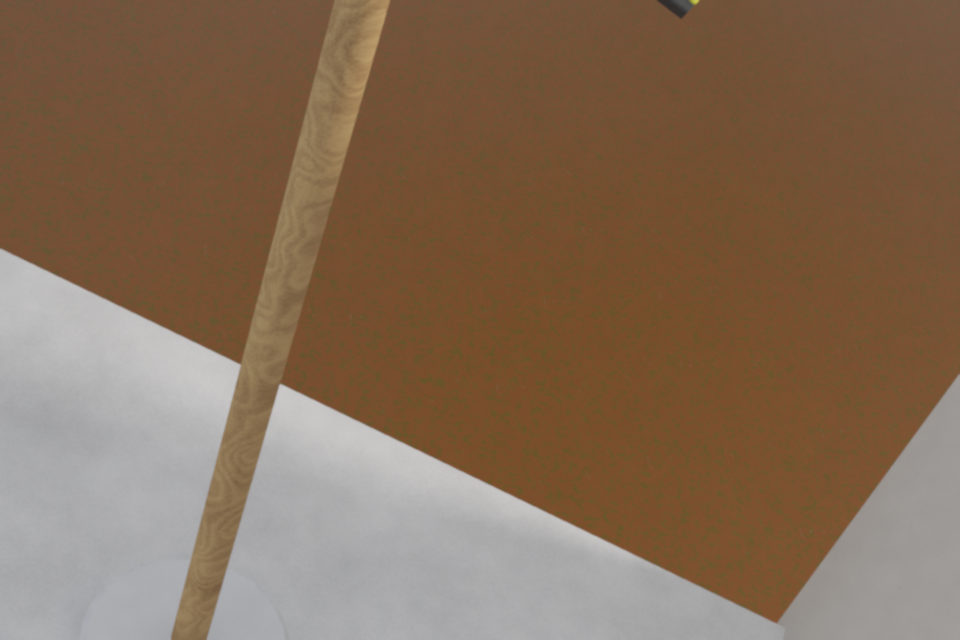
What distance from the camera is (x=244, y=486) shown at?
0.366 meters

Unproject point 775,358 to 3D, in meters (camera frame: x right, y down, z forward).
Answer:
(0.461, 0.060, 2.073)

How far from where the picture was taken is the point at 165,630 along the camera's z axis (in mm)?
417

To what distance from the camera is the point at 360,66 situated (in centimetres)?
28.1

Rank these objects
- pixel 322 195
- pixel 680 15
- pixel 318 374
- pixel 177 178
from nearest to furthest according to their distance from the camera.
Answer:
pixel 322 195
pixel 680 15
pixel 318 374
pixel 177 178

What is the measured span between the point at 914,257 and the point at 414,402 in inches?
44.94

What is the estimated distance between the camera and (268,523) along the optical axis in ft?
1.545

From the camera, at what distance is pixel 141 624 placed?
1.364ft

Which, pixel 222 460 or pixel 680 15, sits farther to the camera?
pixel 680 15

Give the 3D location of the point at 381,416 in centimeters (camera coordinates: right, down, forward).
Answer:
(-12.7, 12.5, 171.7)

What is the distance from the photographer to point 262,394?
1.122 ft

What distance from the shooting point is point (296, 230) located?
12.13 inches

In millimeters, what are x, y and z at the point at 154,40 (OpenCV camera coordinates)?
(-543, -467, 2219)

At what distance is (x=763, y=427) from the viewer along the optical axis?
6.353ft

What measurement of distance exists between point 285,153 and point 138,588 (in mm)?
1711

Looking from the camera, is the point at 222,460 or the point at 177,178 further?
the point at 177,178

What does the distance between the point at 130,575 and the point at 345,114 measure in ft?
0.676

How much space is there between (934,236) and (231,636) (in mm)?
2318

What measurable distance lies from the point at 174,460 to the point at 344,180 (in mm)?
1629

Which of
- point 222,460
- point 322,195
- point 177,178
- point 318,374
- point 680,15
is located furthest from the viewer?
point 177,178

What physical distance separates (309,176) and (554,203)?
192.9 centimetres

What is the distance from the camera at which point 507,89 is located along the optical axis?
8.048 ft

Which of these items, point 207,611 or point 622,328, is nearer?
point 207,611
